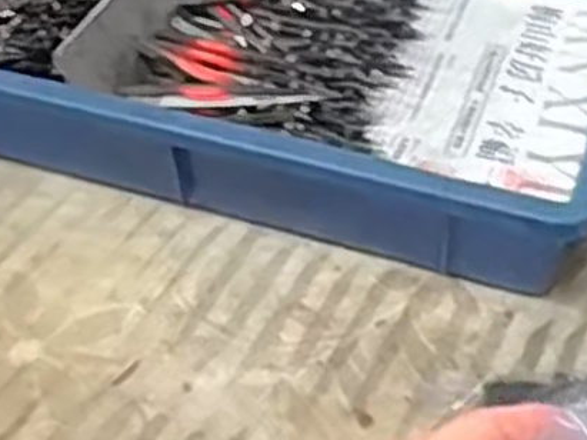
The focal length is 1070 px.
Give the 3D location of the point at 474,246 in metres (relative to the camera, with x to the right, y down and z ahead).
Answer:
(0.089, 0.013, 0.524)

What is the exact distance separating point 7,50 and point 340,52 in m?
0.186

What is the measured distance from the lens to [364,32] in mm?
636

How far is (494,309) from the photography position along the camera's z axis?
0.542m

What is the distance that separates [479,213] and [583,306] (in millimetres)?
85

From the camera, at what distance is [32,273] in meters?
0.568

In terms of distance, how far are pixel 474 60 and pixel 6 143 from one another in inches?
11.42

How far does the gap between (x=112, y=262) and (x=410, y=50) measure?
23.6 centimetres

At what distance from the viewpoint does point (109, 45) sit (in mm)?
587

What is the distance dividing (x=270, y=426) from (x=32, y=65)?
24.1cm

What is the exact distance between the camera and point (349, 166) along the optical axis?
519mm

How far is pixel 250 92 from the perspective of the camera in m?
0.582

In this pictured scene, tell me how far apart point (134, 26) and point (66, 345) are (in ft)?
0.606

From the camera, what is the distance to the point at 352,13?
62.6cm

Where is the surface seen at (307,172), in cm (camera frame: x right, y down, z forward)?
(0.7, -2.4, 53.1)

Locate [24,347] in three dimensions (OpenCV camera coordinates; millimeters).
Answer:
(-131, 62, 537)

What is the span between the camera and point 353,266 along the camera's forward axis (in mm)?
569

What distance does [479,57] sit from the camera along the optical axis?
0.671m
